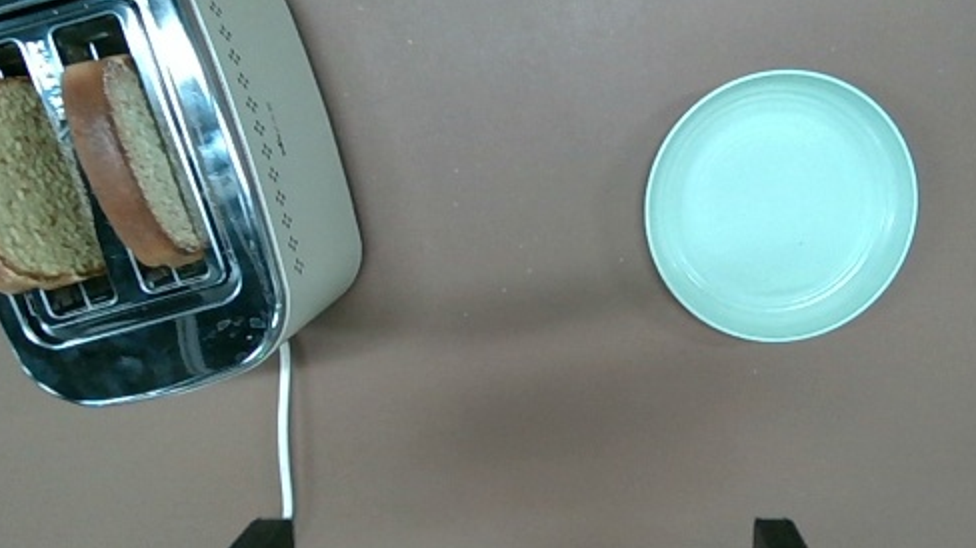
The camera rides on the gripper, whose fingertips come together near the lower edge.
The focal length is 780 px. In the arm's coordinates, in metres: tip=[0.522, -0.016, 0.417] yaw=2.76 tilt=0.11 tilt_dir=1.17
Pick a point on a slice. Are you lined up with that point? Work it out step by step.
Slice: pixel (7, 197)
Spot straight below the gripper: (564, 213)
Gap right in the picture ~ -0.266 m
Gap up in the picture ~ 0.046 m
Picture right, in the arm's axes = (cos(yaw), sin(yaw)) = (cos(2.76), sin(2.76)) = (-0.928, 0.372)
Picture up, in the arm's axes = (-sin(yaw), cos(yaw)) = (-0.372, -0.928)
Move = gap right * picture right + gap up * picture up = -0.266 * (-0.928, 0.372) + 0.046 * (-0.372, -0.928) = (0.230, -0.142) m
Target = tip + move = (0.522, -0.016) + (0.230, -0.142) = (0.752, -0.158) m
Length of the move = sqrt(0.230**2 + (-0.142)**2) = 0.270 m
Lined up (within 0.02 m)? 0.270 >= 0.02, so no
